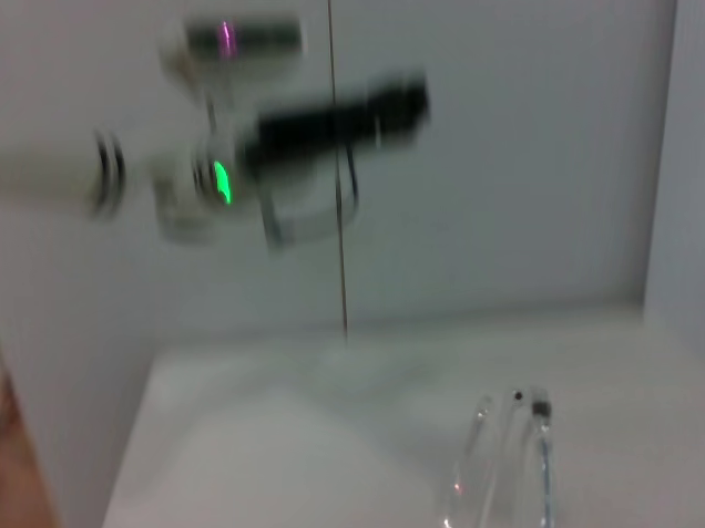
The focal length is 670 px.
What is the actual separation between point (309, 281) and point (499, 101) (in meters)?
0.301

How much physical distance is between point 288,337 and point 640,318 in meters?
0.438

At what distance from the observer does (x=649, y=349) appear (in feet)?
2.521

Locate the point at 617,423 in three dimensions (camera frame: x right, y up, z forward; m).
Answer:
(0.250, -0.150, 0.633)

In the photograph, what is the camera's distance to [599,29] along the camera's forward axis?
28.86 inches

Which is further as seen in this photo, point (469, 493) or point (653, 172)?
point (653, 172)

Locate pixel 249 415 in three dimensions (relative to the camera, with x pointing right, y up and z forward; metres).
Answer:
(-0.102, -0.151, 0.671)

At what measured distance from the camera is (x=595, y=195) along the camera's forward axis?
811 mm

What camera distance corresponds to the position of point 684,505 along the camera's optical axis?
53.4 cm

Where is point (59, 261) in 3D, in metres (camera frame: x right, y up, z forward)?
(-0.323, 0.002, 0.750)

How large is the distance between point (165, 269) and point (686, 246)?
0.583m

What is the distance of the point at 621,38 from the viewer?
0.740 m

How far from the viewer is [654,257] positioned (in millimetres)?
811

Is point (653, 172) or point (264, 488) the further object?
point (653, 172)

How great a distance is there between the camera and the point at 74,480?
0.878 metres

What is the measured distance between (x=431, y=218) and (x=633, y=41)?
0.959ft

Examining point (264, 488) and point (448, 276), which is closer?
point (264, 488)

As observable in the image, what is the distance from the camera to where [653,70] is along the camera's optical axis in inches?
29.89

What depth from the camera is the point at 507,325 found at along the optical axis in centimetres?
83.2

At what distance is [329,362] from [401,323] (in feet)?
0.413

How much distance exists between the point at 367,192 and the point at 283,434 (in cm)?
28.9
